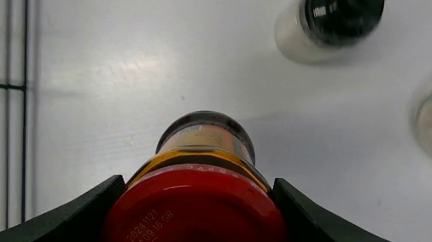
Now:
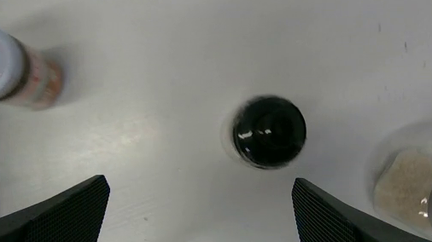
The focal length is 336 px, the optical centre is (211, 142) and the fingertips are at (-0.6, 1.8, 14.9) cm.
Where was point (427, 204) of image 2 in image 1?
out of view
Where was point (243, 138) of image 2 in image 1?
[316, 11]
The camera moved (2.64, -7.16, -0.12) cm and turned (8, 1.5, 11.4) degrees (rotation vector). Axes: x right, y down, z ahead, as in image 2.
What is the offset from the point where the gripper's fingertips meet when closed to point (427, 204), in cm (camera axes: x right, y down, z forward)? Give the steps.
Same point in image 1: out of view, so can't triangulate
Estimated depth ≈ 27.4 cm
Right of the camera ≈ 17.9 cm
Down from the camera ≈ 5.2 cm
Offset = (right, down, depth) − fingertips = (17.9, 5.2, 27.4) − (-0.6, 1.8, 14.9) = (18.5, 3.4, 12.5) cm
Between the fingers? no
